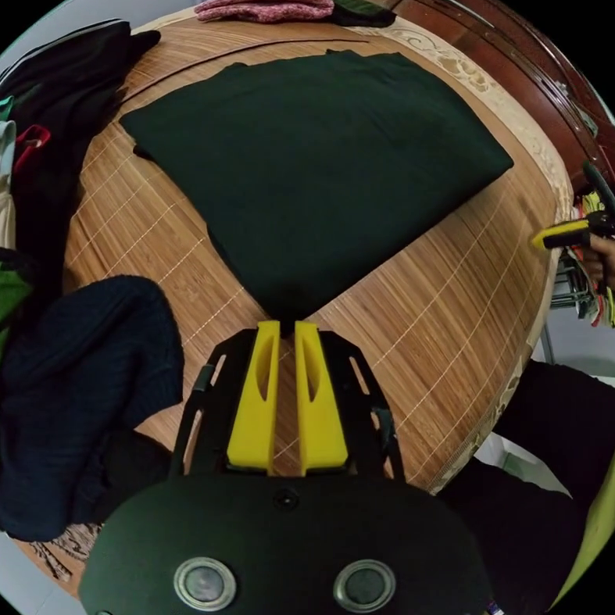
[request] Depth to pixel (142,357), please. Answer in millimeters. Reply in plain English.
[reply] The camera depth at pixel (142,357) is 156 mm.
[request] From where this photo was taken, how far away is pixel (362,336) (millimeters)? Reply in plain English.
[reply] The camera is separated from pixel (362,336) by 210 mm.
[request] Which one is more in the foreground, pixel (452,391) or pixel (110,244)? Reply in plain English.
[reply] Comparing pixel (452,391) and pixel (110,244), the smaller distance from the camera belongs to pixel (110,244).
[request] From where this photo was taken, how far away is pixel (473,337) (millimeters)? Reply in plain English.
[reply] From the lens, pixel (473,337) is about 232 mm away.
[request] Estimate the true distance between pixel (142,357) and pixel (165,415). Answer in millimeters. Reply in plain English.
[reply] Pixel (142,357) and pixel (165,415) are 61 mm apart.
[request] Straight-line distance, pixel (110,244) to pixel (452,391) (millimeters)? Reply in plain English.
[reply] The estimated distance from pixel (452,391) to pixel (110,244) is 420 mm.
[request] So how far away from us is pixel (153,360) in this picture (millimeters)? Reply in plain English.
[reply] The camera is separated from pixel (153,360) by 160 mm.
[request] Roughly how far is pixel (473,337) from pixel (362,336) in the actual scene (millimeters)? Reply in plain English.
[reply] The actual distance between pixel (473,337) and pixel (362,336) is close to 154 mm.
